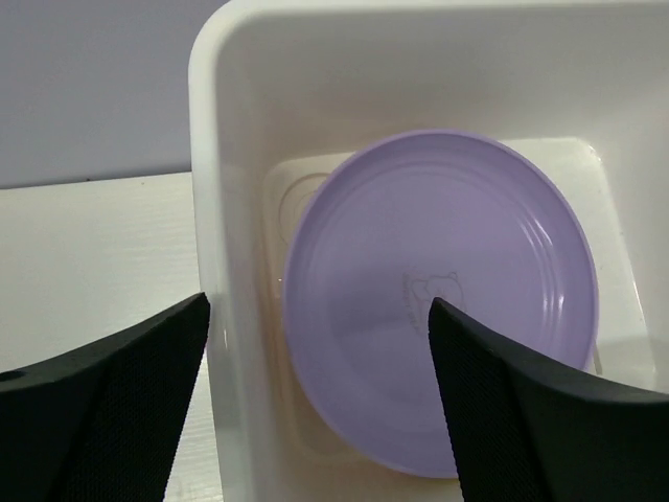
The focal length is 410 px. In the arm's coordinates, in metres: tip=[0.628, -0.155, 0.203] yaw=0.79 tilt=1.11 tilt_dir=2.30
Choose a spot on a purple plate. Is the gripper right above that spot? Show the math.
Purple plate: pixel (429, 214)
Going straight down, the gripper lands at: (305, 318)
Gap right in the image ≈ 0.075 m
Gap up in the image ≈ 0.065 m
Image right, in the arm's axes = (cos(yaw), sin(yaw)) = (cos(0.79), sin(0.79)) = (0.704, 0.710)
Image up, in the arm's axes = (-sin(yaw), cos(yaw)) = (-0.710, 0.704)
Move = gap right × image right + gap up × image up = 0.075 × (0.704, 0.710) + 0.065 × (-0.710, 0.704) = (0.007, 0.099) m
Goal = tip + move = (0.628, -0.155) + (0.007, 0.099) = (0.635, -0.056) m
Distance to move = √(0.007² + 0.099²) = 0.099 m
Lined up (within 0.02 m)? 0.099 ≥ 0.02, so no
